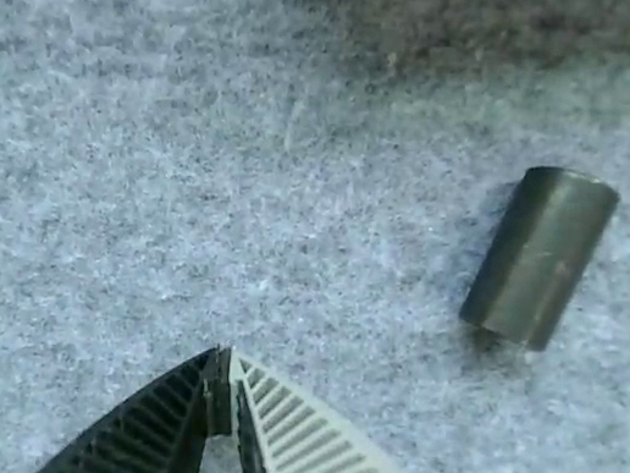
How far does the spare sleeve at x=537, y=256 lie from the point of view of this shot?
~4.0 inches

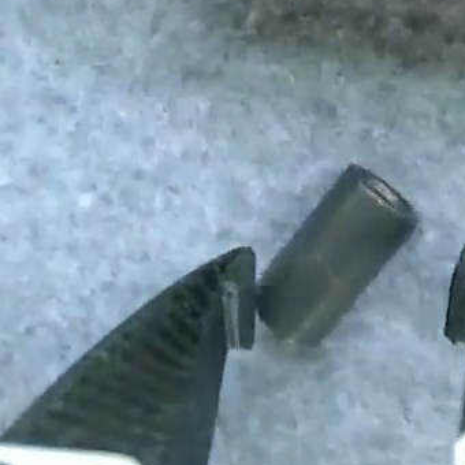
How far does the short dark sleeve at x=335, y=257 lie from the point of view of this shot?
~5.0 inches

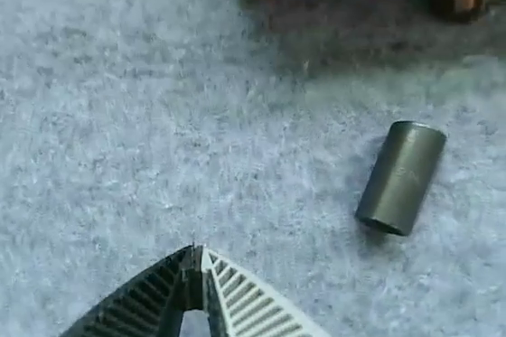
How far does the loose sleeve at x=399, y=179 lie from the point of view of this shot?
~4.8 inches

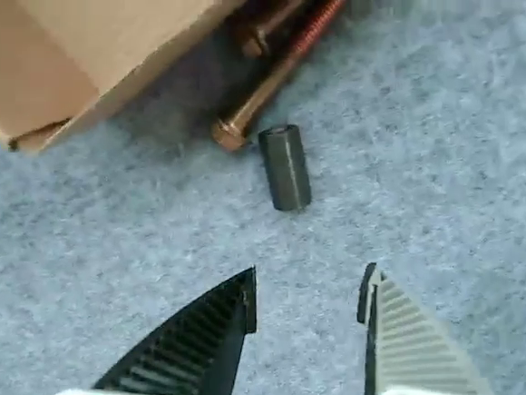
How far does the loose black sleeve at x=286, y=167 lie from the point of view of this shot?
~6.5 inches

